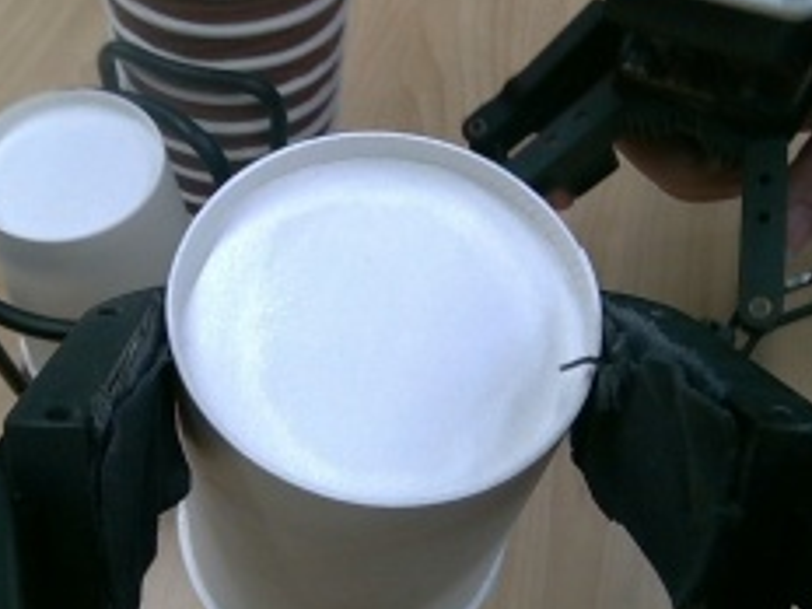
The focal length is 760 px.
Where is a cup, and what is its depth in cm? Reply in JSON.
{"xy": [386, 295], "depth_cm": 10.2}
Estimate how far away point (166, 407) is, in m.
0.095
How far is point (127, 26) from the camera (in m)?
0.256
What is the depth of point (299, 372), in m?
0.095
